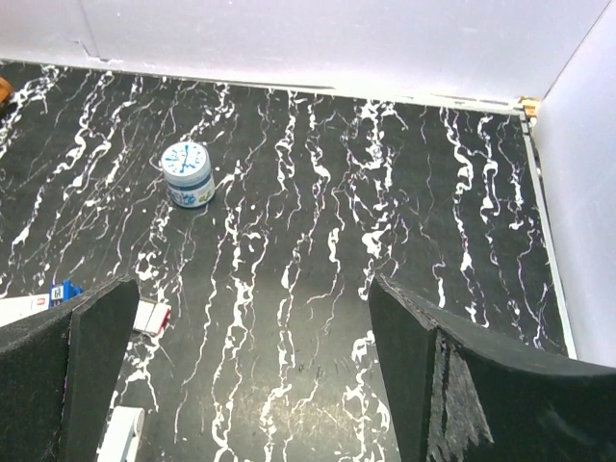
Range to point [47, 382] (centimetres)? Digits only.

8.6

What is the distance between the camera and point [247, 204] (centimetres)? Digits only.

59.6

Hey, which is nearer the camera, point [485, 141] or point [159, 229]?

point [159, 229]

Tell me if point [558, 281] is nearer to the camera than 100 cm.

Yes

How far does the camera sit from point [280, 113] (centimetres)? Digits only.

69.9

